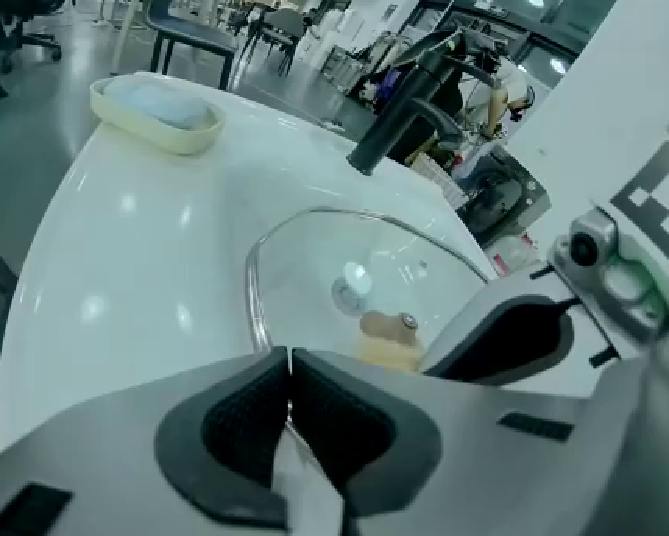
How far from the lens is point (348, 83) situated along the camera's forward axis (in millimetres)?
3287

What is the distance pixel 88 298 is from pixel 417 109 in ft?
1.08

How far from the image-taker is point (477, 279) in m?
0.37

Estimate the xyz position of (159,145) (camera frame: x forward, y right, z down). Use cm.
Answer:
(12.0, -11.8, -8.4)

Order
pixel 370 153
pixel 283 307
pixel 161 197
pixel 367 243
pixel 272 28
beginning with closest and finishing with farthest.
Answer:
1. pixel 161 197
2. pixel 283 307
3. pixel 370 153
4. pixel 367 243
5. pixel 272 28

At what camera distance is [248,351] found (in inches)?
4.37

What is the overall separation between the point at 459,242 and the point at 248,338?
15.83 inches

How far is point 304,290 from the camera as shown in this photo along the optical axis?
277 mm

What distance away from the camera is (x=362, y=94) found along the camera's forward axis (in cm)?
336.8

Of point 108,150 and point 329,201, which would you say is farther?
point 329,201

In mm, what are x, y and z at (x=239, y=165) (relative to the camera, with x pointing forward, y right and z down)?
(179, -80, -88)

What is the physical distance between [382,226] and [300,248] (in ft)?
0.41

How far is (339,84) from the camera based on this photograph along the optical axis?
334.8cm

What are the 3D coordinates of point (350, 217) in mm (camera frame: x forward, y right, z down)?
(304, 21, -65)

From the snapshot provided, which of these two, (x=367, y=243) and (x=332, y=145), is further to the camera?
(x=367, y=243)

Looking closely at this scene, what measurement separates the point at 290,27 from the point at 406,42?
87.44 inches

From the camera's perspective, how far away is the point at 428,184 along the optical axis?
0.47m

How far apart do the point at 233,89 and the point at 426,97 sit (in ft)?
5.92

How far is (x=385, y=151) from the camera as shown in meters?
0.29

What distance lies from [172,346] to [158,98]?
176mm

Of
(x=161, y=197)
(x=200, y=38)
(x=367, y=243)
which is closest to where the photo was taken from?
(x=161, y=197)

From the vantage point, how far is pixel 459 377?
0.423 feet
